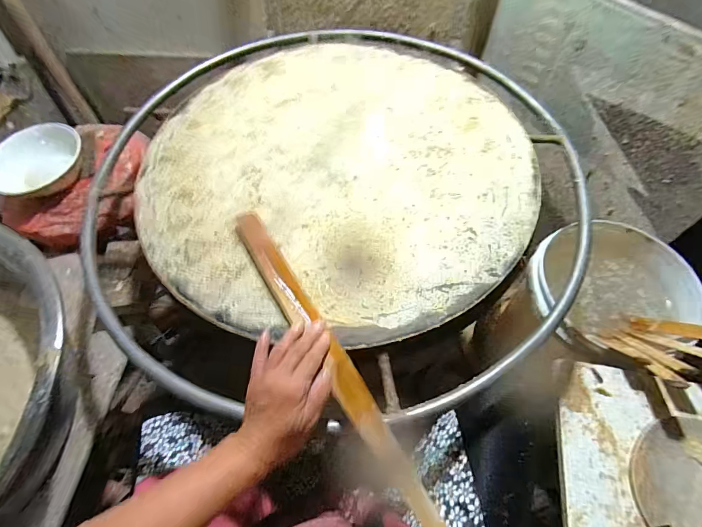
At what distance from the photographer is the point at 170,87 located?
2.469ft

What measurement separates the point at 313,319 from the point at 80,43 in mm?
1125

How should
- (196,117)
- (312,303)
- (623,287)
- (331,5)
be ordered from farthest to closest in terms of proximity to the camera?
(331,5), (623,287), (196,117), (312,303)

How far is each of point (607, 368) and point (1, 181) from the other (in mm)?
1184

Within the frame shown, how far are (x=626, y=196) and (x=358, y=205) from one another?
64.8cm

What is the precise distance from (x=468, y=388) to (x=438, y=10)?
886 mm

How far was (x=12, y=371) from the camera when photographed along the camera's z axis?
60.5cm

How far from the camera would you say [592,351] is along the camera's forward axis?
0.640m

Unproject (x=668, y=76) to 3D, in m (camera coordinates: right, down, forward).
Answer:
(0.557, -0.329, 0.656)

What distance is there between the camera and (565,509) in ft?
1.668

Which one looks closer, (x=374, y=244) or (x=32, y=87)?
(x=374, y=244)

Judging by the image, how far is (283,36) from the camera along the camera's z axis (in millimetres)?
874

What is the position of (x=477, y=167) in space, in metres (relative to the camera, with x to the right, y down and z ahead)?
(0.203, -0.153, 0.596)

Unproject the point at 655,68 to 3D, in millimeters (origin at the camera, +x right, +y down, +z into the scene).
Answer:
(550, -352, 674)

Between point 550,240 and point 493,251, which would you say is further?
point 550,240

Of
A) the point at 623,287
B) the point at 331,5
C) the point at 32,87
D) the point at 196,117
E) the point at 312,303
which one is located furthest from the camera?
the point at 32,87

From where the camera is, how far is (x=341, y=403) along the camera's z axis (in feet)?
1.335

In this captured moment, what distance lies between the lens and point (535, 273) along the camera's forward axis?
714 mm

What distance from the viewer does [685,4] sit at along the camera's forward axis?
0.810 metres

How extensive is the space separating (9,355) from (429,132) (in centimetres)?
81.2

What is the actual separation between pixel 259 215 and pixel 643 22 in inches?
29.71

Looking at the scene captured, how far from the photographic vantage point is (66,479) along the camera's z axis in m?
0.583

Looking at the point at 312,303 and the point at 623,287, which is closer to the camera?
the point at 312,303
